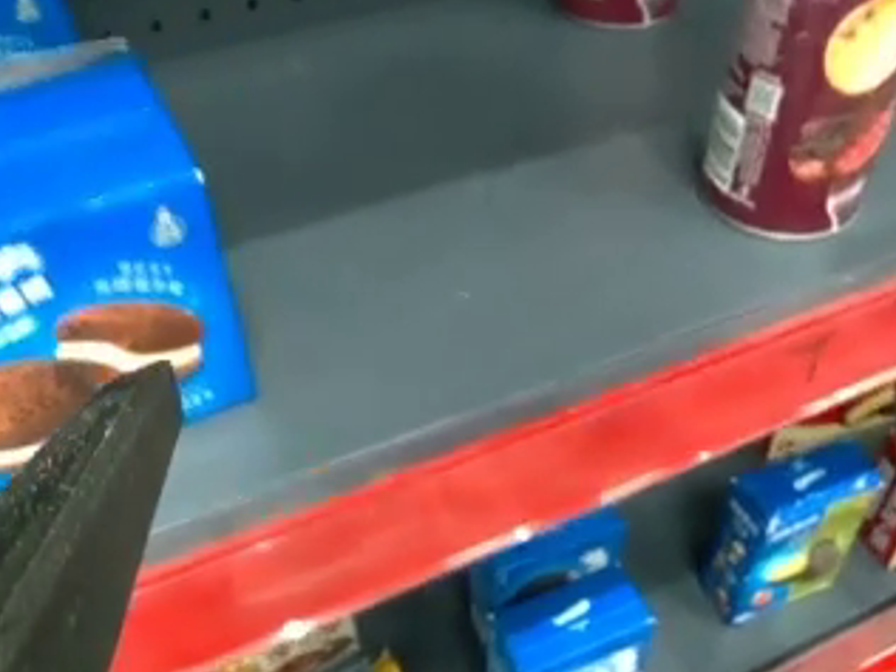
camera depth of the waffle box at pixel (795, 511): 635 millimeters
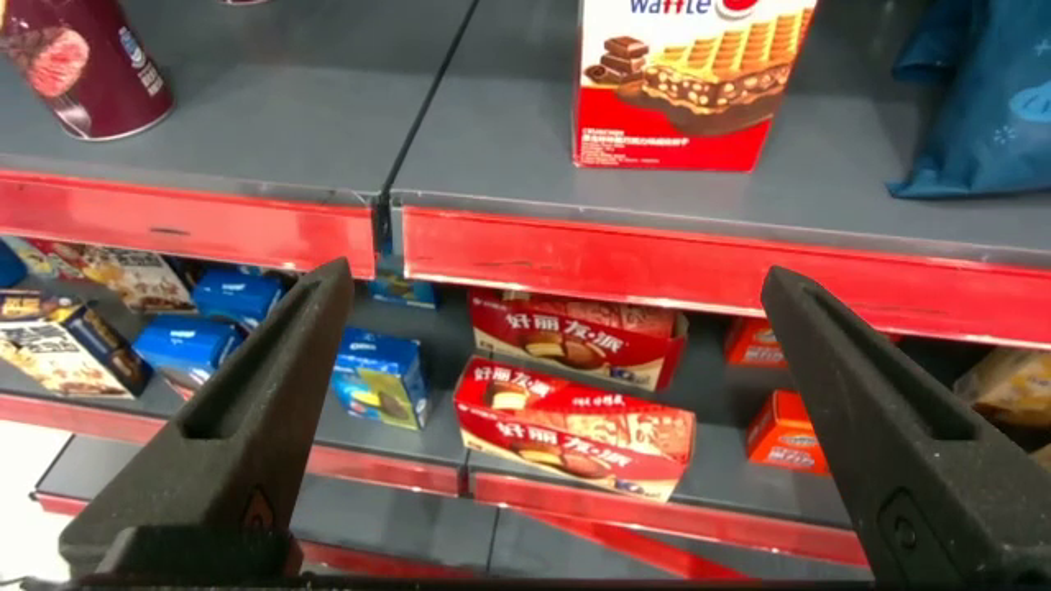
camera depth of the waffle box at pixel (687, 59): 246 millimeters
